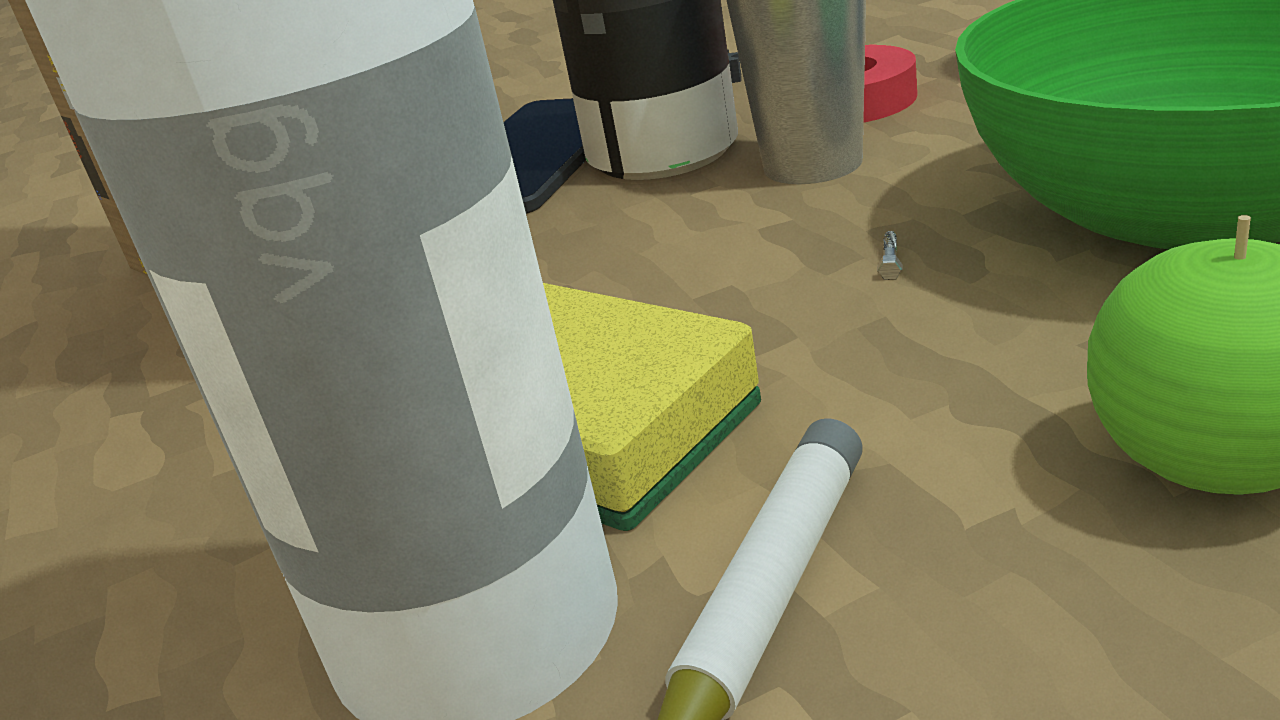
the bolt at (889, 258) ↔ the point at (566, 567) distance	203mm
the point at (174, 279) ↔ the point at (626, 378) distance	145mm
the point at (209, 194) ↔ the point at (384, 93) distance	34mm
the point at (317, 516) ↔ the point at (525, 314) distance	58mm
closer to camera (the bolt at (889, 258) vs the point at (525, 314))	the point at (525, 314)
